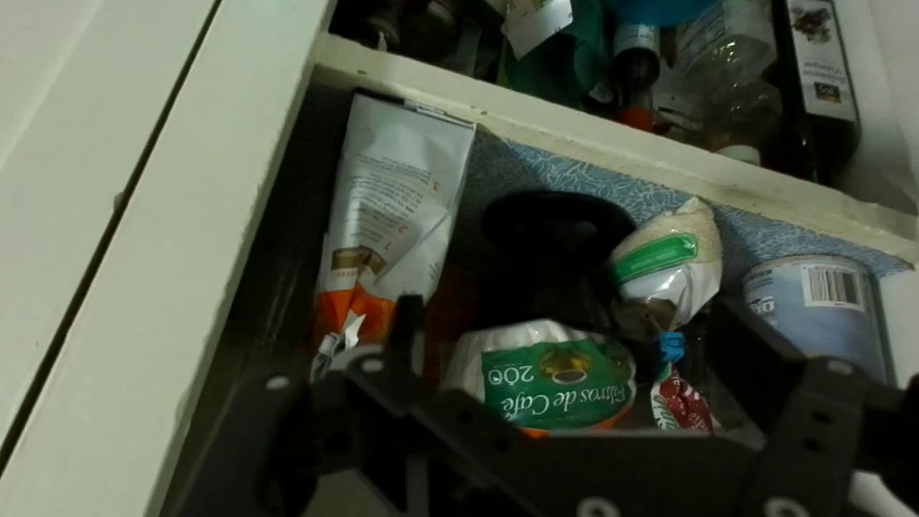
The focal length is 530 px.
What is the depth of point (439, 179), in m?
0.284
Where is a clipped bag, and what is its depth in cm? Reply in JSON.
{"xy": [668, 266], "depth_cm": 35.1}
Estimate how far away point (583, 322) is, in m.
0.327
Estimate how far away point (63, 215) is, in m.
0.198
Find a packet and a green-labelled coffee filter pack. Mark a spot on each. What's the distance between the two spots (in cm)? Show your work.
Packet: pixel (395, 194), depth ≈ 27.0 cm
Green-labelled coffee filter pack: pixel (560, 381), depth ≈ 29.6 cm
Offset in the image plane ≈ 13.6 cm
Depth offset = 29.6 - 27.0 = 2.6 cm
Distance = √(offset in the image plane² + depth offset²) = √(13.6² + 2.6²) = 13.8 cm
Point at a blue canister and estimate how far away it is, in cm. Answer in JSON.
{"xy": [811, 309], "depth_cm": 37.3}
